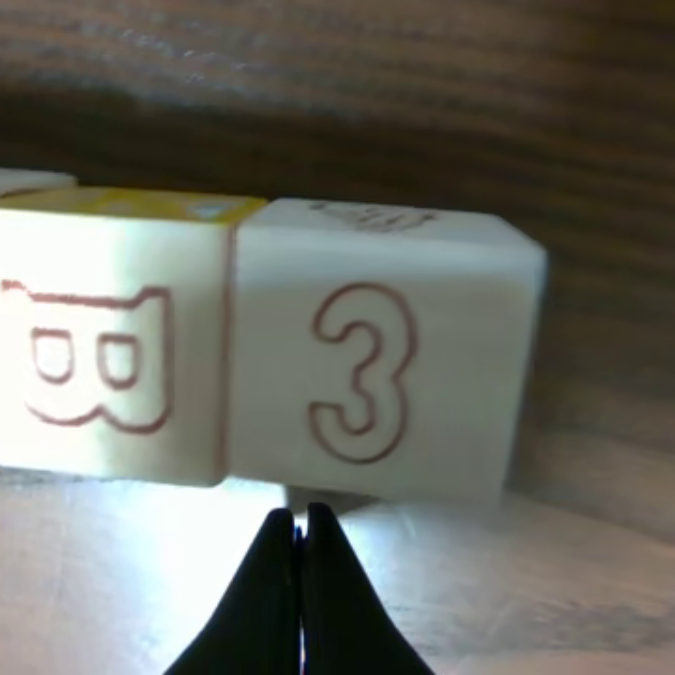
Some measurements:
Tell me how to nudge the arm so it's aiming right at the red-outlined letter @ 366,308.
right by 0.8 centimetres, then up by 4.8 centimetres
